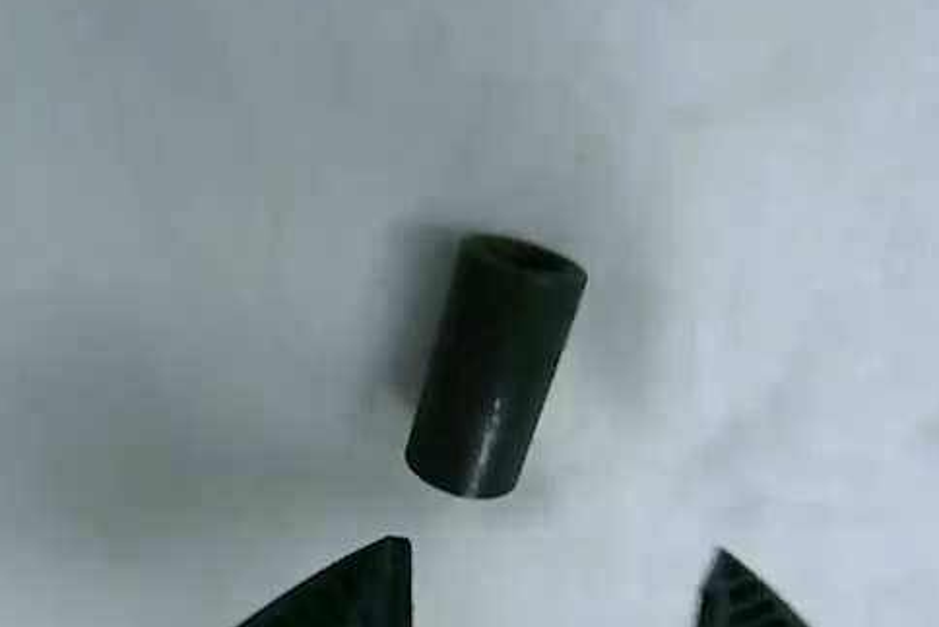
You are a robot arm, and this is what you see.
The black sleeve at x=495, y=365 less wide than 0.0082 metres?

No.

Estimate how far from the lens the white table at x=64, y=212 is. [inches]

5.6 inches.

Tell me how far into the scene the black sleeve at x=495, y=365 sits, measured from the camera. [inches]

5.3 inches.

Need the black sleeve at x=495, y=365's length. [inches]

1.6 inches.

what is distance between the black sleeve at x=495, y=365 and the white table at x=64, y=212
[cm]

7.4 centimetres.

